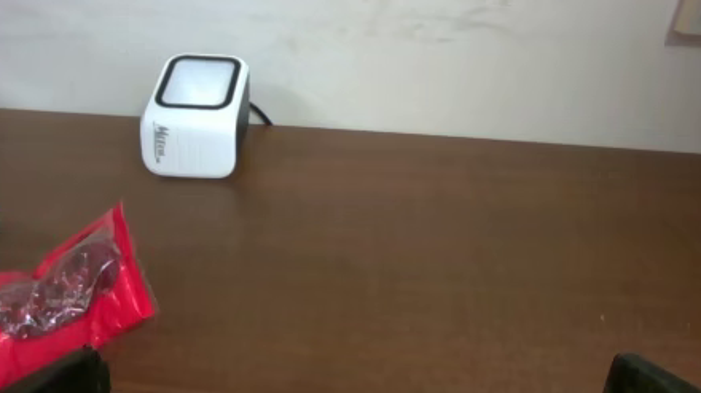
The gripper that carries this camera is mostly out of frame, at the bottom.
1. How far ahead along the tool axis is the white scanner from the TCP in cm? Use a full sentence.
The white scanner lies ahead of the gripper tips, along the gripper axis, by 38.4cm.
